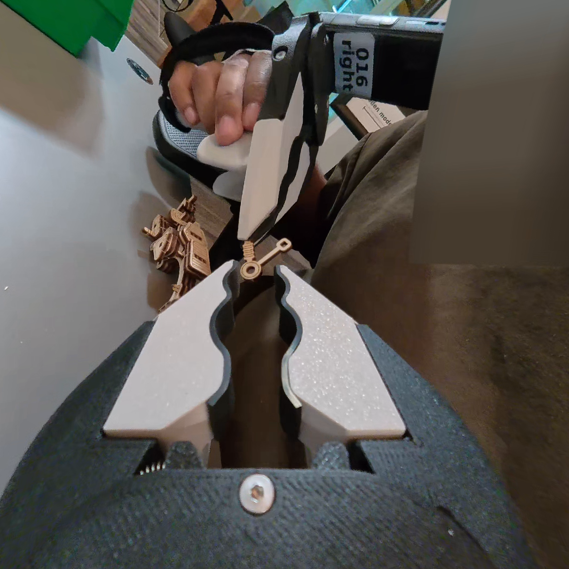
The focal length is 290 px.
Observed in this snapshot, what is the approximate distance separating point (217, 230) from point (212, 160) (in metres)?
0.121

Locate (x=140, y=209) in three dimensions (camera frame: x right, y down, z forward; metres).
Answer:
(-0.108, -0.055, 0.211)

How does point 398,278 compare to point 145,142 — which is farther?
point 145,142

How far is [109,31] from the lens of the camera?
245 mm

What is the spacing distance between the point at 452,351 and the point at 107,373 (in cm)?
17.4

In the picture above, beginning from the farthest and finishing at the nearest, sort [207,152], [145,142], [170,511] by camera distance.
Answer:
[145,142], [207,152], [170,511]

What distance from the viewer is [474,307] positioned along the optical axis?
182 mm

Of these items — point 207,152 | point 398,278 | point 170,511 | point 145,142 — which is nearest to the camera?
point 170,511

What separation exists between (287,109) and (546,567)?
0.232 m

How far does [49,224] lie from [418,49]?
0.233 metres

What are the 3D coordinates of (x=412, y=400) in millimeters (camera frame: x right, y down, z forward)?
(30, 28, 72)

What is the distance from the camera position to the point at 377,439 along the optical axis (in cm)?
6.4

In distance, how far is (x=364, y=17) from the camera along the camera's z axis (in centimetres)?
20.2

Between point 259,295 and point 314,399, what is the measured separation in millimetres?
217

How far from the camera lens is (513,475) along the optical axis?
13.7 centimetres

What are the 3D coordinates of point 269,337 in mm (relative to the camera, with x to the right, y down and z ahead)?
(-13, 42, 232)

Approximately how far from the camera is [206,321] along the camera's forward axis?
0.305 feet

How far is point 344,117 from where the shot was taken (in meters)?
0.654

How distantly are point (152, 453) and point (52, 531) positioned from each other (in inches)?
0.72

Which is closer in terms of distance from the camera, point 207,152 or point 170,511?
point 170,511

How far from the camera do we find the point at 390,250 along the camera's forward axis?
0.729 ft

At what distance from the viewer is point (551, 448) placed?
0.445ft
